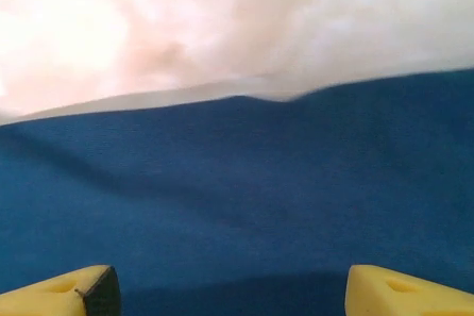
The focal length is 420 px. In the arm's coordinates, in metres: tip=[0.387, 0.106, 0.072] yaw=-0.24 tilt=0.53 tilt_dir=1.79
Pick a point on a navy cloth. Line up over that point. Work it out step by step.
Navy cloth: pixel (233, 210)
Where the gripper would land: (274, 228)
Gap right in the picture ≈ -0.016 m
Gap up in the picture ≈ 0.006 m
Picture right, in the arm's axes = (cos(yaw), sin(yaw)) = (cos(-0.24), sin(-0.24)) = (0.971, -0.238)
Picture up, in the arm's axes = (-sin(yaw), cos(yaw)) = (0.238, 0.971)
Move = gap right × picture right + gap up × picture up = -0.016 × (0.971, -0.238) + 0.006 × (0.238, 0.971) = (-0.014, 0.010) m
New position = tip + move = (0.387, 0.106) + (-0.014, 0.010) = (0.373, 0.116) m
Length of the move = √((-0.014)² + 0.010²) = 0.017 m
Lined up before the move (within 0.02 m)? 0.017 < 0.02, so yes
